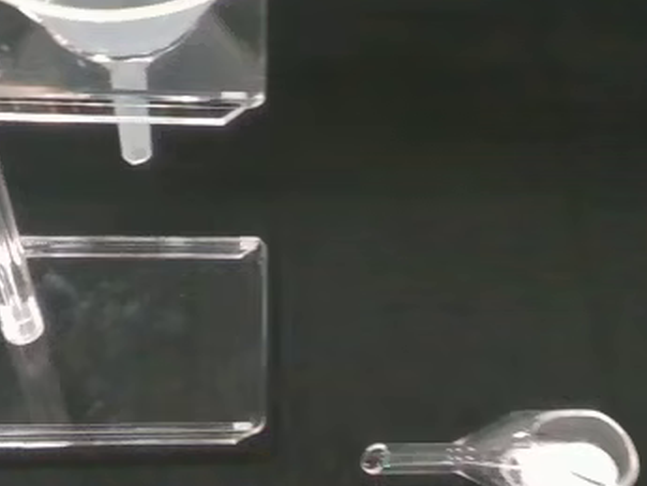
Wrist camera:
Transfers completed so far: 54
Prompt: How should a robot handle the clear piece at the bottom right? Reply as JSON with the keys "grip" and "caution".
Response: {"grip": "hold it gently by the narrow neck", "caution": "it may be fragile and hold something white, so keep it steady and don't squeeze hard"}

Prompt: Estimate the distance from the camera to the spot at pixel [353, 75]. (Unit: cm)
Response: Roughly 58.7 cm from the viewpoint.

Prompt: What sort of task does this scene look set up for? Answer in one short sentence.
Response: It looks like a lab-style task of handling or pouring with a funnel and clear labware.

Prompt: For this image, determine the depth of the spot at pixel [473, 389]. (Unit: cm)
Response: Approximately 48.1 cm.

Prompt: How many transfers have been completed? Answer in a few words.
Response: 54 transfers

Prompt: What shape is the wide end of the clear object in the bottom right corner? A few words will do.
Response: Rounded, like a bulb

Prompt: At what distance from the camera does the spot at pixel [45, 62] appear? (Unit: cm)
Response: Maybe 32.7 cm.

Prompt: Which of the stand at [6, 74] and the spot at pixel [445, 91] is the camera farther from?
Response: That would be the spot at pixel [445, 91].

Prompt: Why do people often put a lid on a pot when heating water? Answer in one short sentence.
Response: A lid keeps the heat in, so the water boils sooner.

